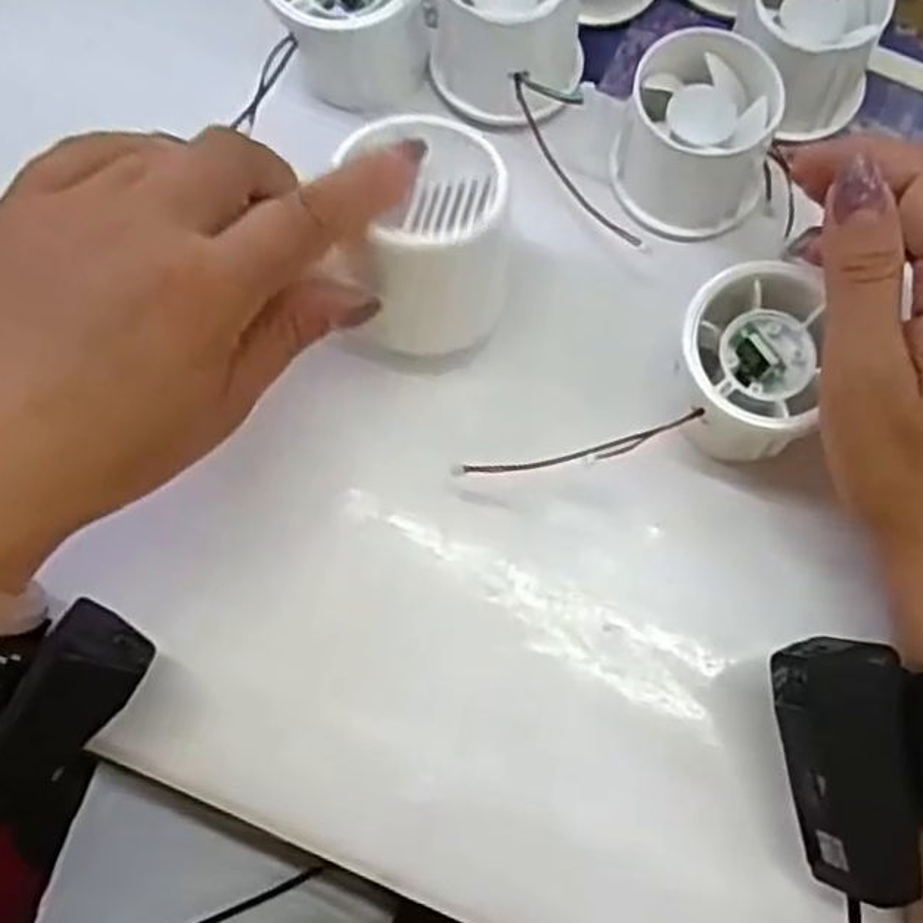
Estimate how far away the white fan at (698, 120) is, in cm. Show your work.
Endpoints: (698, 27), (698, 240)
Actual span ≈ 7.6 cm
Span in pixels = 240 − 27 = 213 px
Focal length ≈ 970 px
Distance from the camera = focal length × actual span / span in pixels = 970 × 7.6 / 213 = 34.6 cm
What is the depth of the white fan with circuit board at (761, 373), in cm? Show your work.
Endpoints: (752, 261), (752, 462)
Actual span ≈ 6.7 cm
Span in pixels = 462 − 261 = 201 px
Distance from the camera = focal length × actual span / span in pixels = 970 × 6.7 / 201 = 32.3 cm
